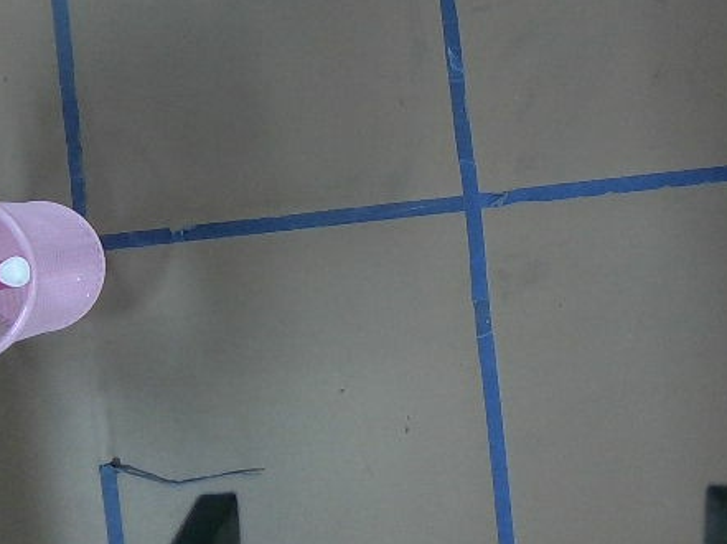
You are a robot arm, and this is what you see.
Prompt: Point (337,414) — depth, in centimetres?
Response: About 49.3 cm.

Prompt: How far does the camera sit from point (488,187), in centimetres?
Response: About 47.7 cm.

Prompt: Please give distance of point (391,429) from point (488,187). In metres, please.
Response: About 0.165 m.

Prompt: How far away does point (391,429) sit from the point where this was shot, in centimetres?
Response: About 49.1 cm.

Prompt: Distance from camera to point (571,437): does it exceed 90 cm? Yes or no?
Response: No.

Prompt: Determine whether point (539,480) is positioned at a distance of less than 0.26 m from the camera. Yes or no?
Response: No.

